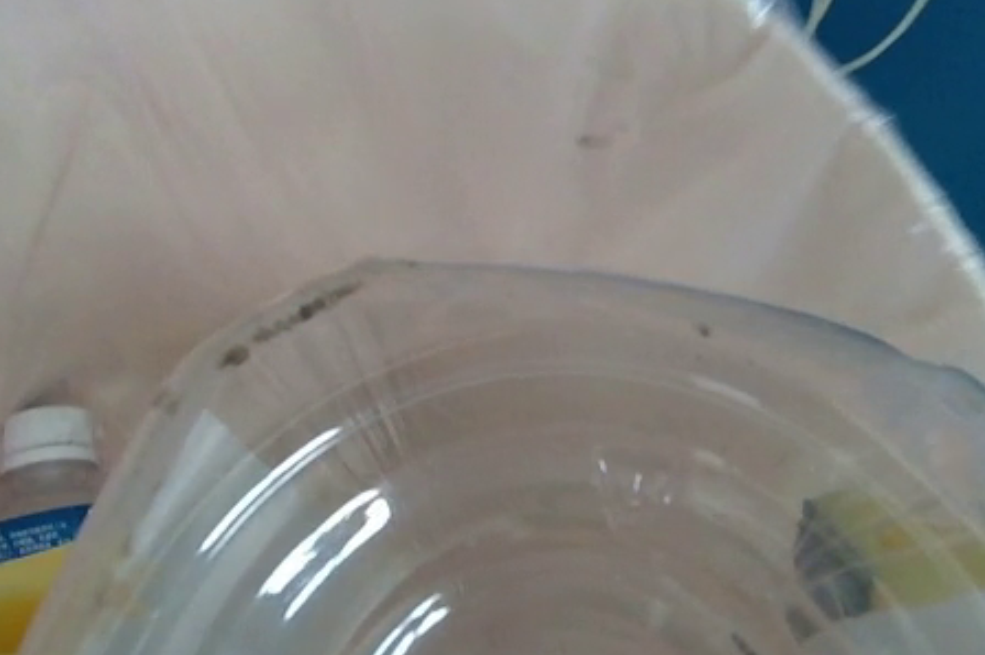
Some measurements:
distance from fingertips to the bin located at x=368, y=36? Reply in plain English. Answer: The Euclidean distance from the gripper fingertips to the bin located at x=368, y=36 is 11.2 centimetres.
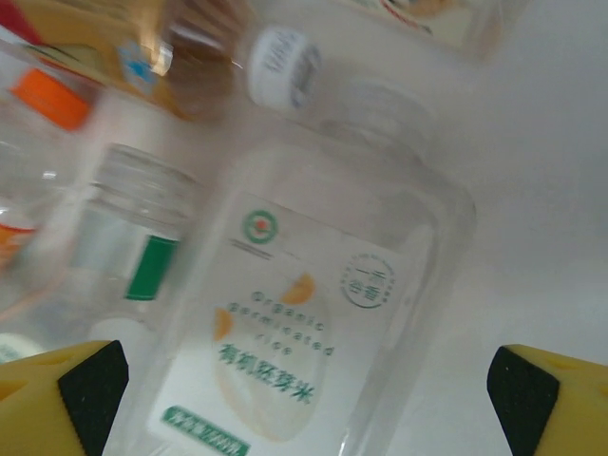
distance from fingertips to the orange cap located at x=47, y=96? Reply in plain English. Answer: The Euclidean distance from the gripper fingertips to the orange cap located at x=47, y=96 is 17.6 centimetres.
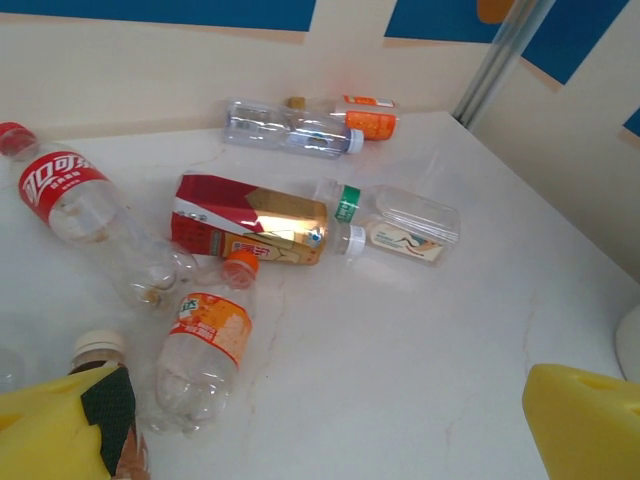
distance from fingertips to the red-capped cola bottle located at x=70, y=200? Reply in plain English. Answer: The Euclidean distance from the gripper fingertips to the red-capped cola bottle located at x=70, y=200 is 30.6 centimetres.
